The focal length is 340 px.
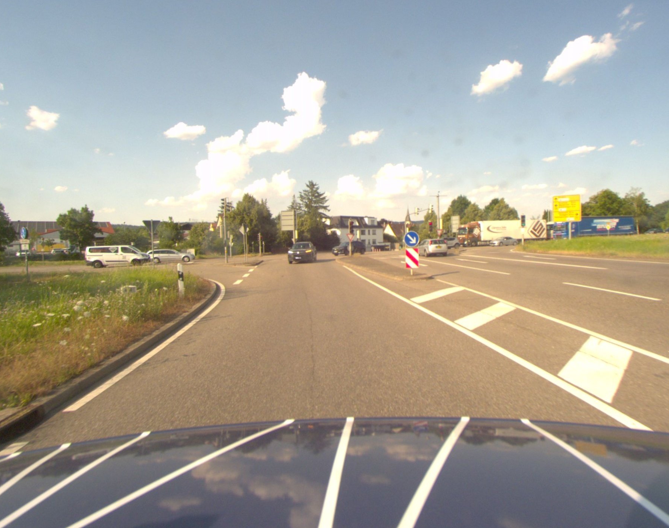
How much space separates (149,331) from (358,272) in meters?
12.0

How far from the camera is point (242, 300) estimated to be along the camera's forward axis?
420 inches

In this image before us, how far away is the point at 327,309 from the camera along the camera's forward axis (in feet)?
28.2

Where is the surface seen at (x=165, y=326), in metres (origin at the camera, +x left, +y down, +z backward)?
(3.39, 1.24, -7.10)

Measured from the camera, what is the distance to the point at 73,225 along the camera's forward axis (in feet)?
171

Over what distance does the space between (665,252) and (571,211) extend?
50.6 ft

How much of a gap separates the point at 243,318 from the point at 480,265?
1465 cm

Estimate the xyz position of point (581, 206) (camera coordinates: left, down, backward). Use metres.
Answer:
(-22.77, -5.30, -30.03)

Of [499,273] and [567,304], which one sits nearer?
[567,304]

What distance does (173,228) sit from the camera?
65.6m

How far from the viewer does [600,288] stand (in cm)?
939

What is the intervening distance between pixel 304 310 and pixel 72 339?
4.46 meters

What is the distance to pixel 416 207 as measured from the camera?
49.7 meters

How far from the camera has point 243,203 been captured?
53.7 metres

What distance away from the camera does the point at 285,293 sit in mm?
11539

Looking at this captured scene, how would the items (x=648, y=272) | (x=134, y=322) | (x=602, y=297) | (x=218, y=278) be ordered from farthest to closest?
(x=218, y=278)
(x=648, y=272)
(x=602, y=297)
(x=134, y=322)

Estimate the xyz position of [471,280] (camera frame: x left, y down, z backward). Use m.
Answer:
(-5.07, 0.61, -12.26)

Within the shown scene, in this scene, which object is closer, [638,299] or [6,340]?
[6,340]

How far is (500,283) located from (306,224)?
65100 mm

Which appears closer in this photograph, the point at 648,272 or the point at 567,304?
the point at 567,304

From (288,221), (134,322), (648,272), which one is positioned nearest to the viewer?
(134,322)

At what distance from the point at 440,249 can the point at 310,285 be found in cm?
1647

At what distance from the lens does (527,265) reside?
17170mm
